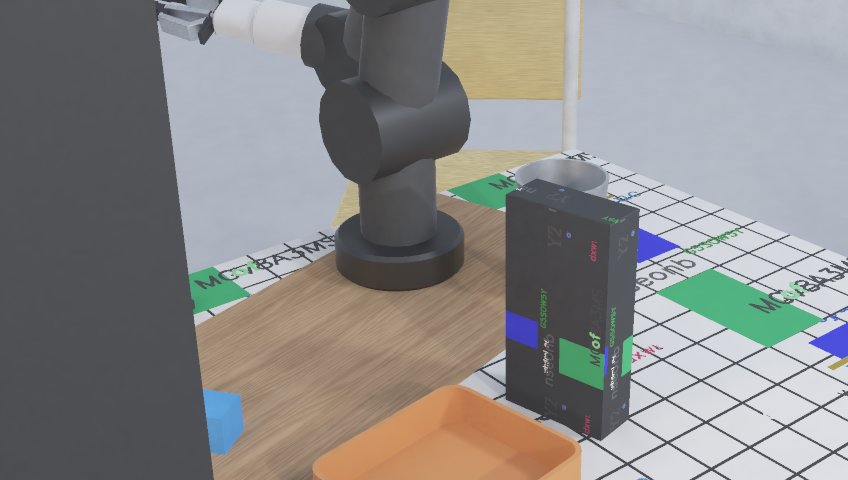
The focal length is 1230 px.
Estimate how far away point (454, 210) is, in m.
1.276
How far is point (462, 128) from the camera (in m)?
1.101
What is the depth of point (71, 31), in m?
0.529
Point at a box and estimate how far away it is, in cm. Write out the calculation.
Position in the image: (570, 305)
Opposite edges: (561, 423), (573, 189)
Span in the image = sqrt((573 - 561)**2 + (423 - 189)**2) = 234 px
True span ~ 18.0 cm
Distance from the camera = focal length * true span / span in the image = 1230 * 18.0 / 234 = 94.6 cm
